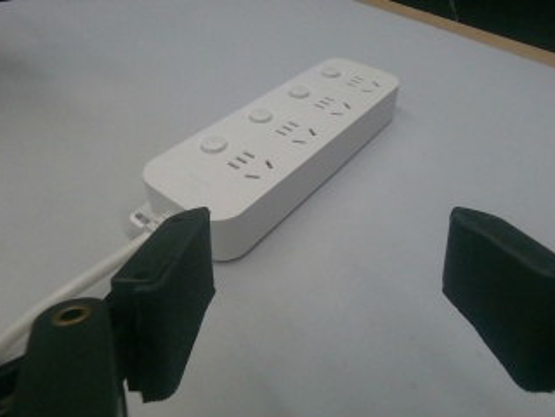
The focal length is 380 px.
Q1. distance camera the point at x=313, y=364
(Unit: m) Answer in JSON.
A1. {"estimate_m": 0.164}

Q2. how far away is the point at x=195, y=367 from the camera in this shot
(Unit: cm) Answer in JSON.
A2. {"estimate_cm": 16.2}

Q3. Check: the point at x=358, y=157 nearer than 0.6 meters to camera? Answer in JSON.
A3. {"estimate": true}

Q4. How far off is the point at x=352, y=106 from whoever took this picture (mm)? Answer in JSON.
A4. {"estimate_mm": 253}

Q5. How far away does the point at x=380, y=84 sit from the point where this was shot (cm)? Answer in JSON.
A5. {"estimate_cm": 27.8}

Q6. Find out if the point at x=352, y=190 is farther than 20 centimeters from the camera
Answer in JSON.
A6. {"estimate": true}

